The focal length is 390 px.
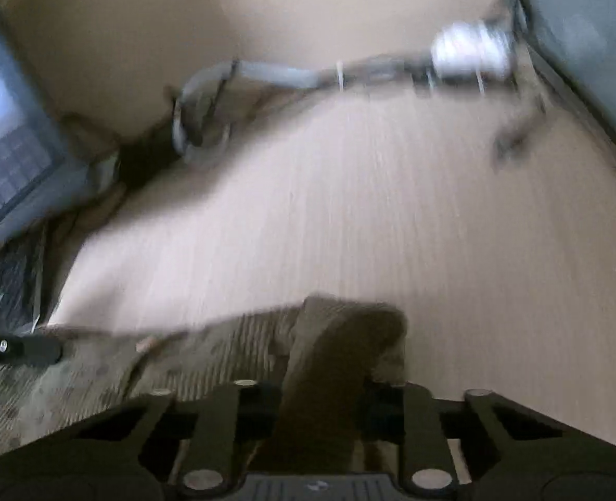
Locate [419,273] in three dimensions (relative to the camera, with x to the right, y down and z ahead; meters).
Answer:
(0.061, 0.012, 0.205)

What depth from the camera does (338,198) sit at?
276 millimetres

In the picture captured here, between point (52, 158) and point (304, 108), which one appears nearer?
point (52, 158)

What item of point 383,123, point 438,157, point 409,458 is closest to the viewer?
point 409,458

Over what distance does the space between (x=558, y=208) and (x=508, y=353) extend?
97 millimetres

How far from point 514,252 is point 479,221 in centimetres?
3.1

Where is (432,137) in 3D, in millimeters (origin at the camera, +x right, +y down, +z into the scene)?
(94, -87, 277)

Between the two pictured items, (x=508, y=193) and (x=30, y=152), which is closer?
(x=508, y=193)

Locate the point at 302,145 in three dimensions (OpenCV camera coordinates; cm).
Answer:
(-0.6, -9.6, 34.6)

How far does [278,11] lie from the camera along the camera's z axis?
35.3 centimetres

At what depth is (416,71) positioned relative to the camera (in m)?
0.343

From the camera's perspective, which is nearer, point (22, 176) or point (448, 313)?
point (448, 313)

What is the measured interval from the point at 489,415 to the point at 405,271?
0.141 meters

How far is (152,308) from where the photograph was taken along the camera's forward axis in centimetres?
28.5

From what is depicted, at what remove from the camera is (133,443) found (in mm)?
62

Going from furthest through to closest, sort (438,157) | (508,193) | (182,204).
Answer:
(182,204) > (438,157) > (508,193)

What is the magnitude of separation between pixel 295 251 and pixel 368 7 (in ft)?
0.893

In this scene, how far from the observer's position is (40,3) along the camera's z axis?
33.0cm

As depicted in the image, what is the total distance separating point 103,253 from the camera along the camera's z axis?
1.269ft

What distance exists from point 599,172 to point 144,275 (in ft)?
1.173

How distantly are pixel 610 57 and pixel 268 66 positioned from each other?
33.0 centimetres

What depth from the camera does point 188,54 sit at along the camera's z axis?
39.5cm

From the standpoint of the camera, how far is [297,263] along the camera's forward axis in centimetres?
25.0
